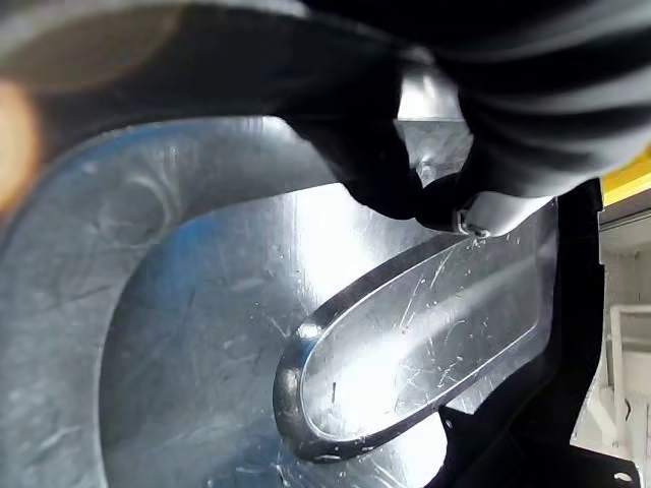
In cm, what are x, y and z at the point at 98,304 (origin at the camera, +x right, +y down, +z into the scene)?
(-5.6, 1.2, 7.3)

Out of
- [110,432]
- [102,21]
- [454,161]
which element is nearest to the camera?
[102,21]

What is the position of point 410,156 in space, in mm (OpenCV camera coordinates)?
(27, -33, 107)

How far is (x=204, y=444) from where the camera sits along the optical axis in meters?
0.082

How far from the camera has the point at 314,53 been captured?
2.62 inches

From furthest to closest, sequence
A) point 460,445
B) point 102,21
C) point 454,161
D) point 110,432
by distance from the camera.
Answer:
point 460,445 → point 454,161 → point 110,432 → point 102,21

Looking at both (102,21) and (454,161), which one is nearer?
(102,21)

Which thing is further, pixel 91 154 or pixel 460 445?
pixel 460 445

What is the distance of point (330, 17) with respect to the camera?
0.203ft

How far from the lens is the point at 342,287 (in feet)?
0.340

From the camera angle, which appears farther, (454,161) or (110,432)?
(454,161)

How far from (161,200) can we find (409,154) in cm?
7.9

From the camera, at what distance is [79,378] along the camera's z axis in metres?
0.064

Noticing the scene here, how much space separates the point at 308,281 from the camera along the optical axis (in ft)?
0.311

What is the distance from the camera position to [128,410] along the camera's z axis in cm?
7.3

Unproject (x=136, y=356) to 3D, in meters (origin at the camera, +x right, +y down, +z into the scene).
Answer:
(-0.048, 0.025, 0.075)

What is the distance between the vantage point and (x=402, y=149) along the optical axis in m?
0.104

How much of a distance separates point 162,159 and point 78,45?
0.078 ft

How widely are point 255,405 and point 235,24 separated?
93 millimetres

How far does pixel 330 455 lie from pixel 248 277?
0.076m

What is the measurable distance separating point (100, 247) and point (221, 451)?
62mm

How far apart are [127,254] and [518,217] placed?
3.96 inches

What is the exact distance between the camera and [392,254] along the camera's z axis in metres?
0.114
